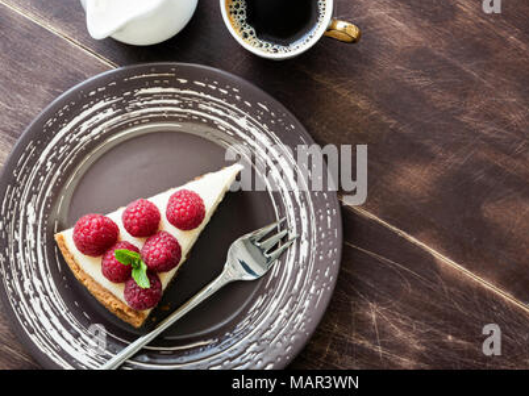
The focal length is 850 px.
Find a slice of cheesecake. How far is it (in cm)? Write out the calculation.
Location: (183, 237)
Endpoints: (87, 287), (241, 169)
Span in the image = sqrt((241 - 87)^2 + (287 - 169)^2) = 194 px
Real span: about 11.2 cm
Distance = focal length * real span / span in the image = 850 * 11.2 / 194 = 49.1 cm
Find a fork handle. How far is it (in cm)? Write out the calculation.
Location: (169, 321)
Endpoints: (100, 369), (229, 275)
Span in the image = sqrt((229 - 100)^2 + (369 - 275)^2) = 160 px
Real span: about 9.3 cm
Distance = focal length * real span / span in the image = 850 * 9.3 / 160 = 49.4 cm
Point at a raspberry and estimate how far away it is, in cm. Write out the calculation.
Location: (95, 234)
Endpoints: (74, 241), (117, 228)
Span in the image = sqrt((117 - 74)^2 + (241 - 228)^2) = 45 px
Real span: about 2.5 cm
Distance = focal length * real span / span in the image = 850 * 2.5 / 45 = 47.2 cm
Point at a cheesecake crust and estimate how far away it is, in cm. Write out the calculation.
Location: (100, 290)
Endpoints: (54, 237), (138, 326)
Span in the image = sqrt((138 - 54)^2 + (326 - 237)^2) = 122 px
Real span: about 7.1 cm
Distance = focal length * real span / span in the image = 850 * 7.1 / 122 = 49.5 cm
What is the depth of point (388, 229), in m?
0.51
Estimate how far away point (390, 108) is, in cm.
51.5
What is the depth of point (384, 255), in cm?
51.3
